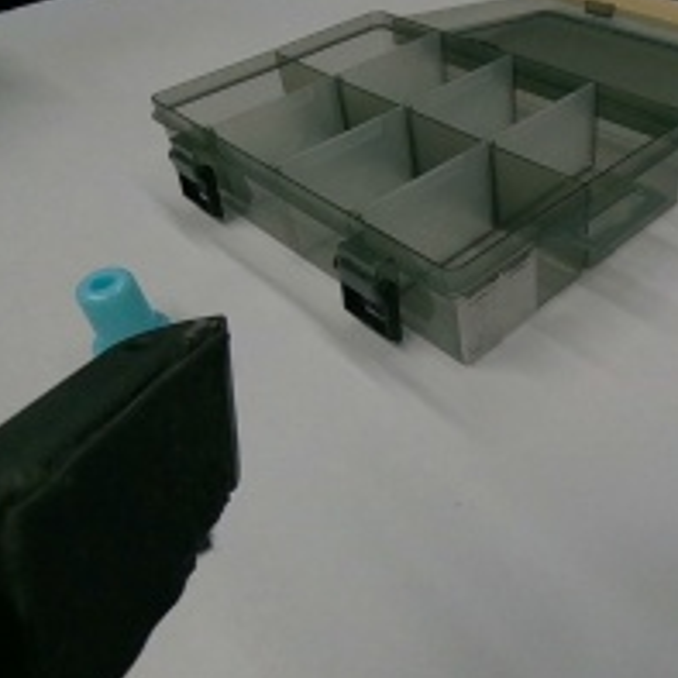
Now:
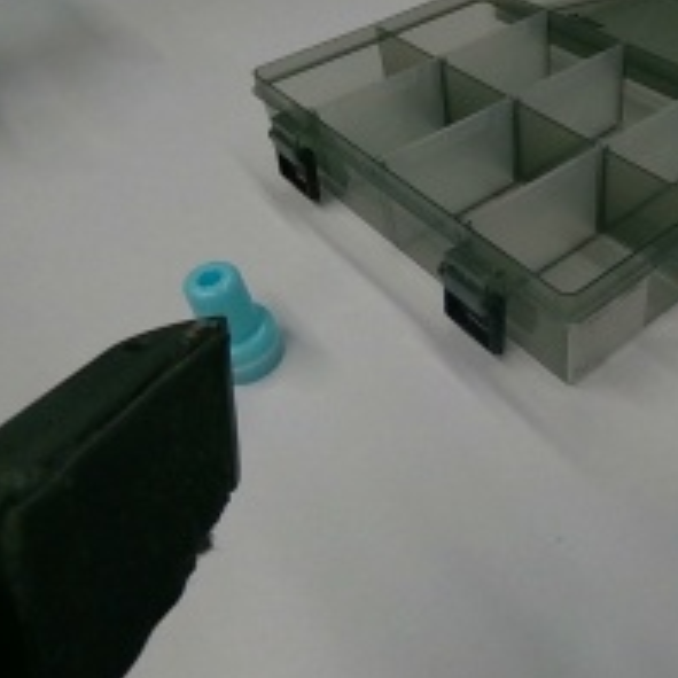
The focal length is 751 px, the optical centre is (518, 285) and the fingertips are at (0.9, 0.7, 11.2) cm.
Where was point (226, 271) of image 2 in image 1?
[120, 276]
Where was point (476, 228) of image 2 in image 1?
[367, 220]
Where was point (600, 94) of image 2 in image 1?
[492, 103]
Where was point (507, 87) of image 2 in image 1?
[400, 98]
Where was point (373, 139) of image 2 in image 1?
[268, 149]
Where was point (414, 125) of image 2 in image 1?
[311, 136]
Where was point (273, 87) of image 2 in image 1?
[173, 111]
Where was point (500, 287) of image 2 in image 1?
[392, 273]
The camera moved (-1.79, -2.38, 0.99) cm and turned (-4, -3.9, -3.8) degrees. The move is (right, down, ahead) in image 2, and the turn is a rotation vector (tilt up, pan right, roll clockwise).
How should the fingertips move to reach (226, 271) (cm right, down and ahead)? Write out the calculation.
In image 1: (120, 276)
Lens distortion: small
Without the rotation = (120, 276) rotated by (4, 3.9, 3.8) degrees = (185, 201)
Disparity in y = 201 − 271 = -70 px
Pixels from centre = 201 − 285 = -84 px
Depth = (focal length × move down − pixels from centre × move ahead) / disparity = (751 × (-2.38) − (-84) × 0.99) / (-70) = (-1787.38 − (-83.16)) / (-70) = -1704.22 / (-70) = 24.3 cm
Right of the camera = (x − centre x) × depth / focal length = (226 − 518) × 24.3 / 751 = -9.4 cm
Down from the camera = (y − centre y) × depth / focal length = (271 − 285) × 24.3 / 751 = -0.5 cm
Offset = (right, down, depth) − fingertips = (-9.4, -0.5, 24.3) − (0.9, 0.7, 11.2) = (-10.3, -1.2, 13.1) cm
If I closed now, would that point be between the fingertips? no
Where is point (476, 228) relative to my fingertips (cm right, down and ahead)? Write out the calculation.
In image 1: (367, 220)
Lens distortion: small
Without the rotation = (367, 220) rotated by (4, 3.9, 3.8) degrees = (425, 160)
Disparity in y = 160 − 228 = -68 px
Pixels from centre = 160 − 285 = -125 px
Depth = (focal length × move down − pixels from centre × move ahead) / disparity = (751 × (-2.38) − (-125) × 0.99) / (-68) = (-1787.38 − (-123.75)) / (-68) = -1663.63 / (-68) = 24.5 cm
Right of the camera = (x − centre x) × depth / focal length = (476 − 518) × 24.5 / 751 = -1.4 cm
Down from the camera = (y − centre y) × depth / focal length = (228 − 285) × 24.5 / 751 = -1.9 cm
Offset = (right, down, depth) − fingertips = (-1.4, -1.9, 24.5) − (0.9, 0.7, 11.2) = (-2.3, -2.6, 13.3) cm
If I closed now, would that point be between the fingertips? no
